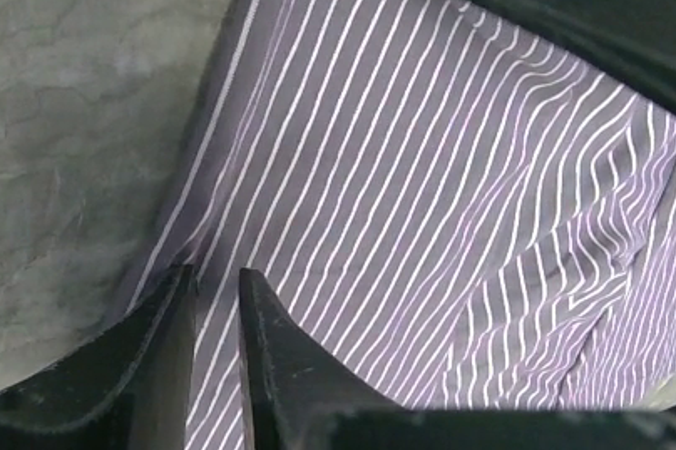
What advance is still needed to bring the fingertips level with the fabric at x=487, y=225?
That'd be 39 millimeters.
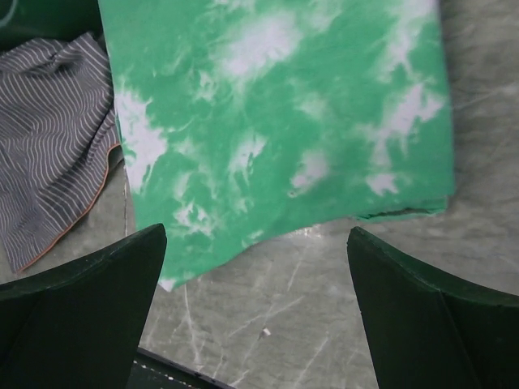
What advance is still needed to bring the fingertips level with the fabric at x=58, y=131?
That'd be 201 millimeters.
